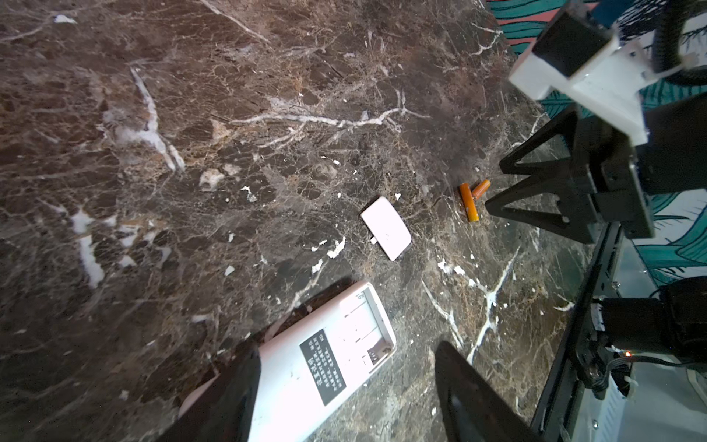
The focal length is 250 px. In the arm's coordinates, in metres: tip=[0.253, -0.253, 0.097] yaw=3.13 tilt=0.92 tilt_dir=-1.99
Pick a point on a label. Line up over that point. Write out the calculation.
Label: pixel (315, 347)
Where the gripper would land: (291, 340)
Gap right in the image ≈ 0.016 m
Gap up in the image ≈ -0.004 m
Image right, in the arm's axes = (cos(yaw), sin(yaw)) = (cos(3.13), sin(3.13)) = (-1.000, 0.012)
Image up, in the arm's axes = (-sin(yaw), cos(yaw)) = (-0.012, -1.000)
Move = gap right * image right + gap up * image up = 0.016 * (-1.000, 0.012) + (-0.004) * (-0.012, -1.000) = (-0.016, 0.004) m
New position = tip + move = (0.253, -0.253) + (-0.016, 0.004) = (0.237, -0.249) m
Length of the move = sqrt((-0.016)^2 + 0.004^2) = 0.016 m
Lined up already (within 0.02 m)? 0.016 < 0.02, so yes
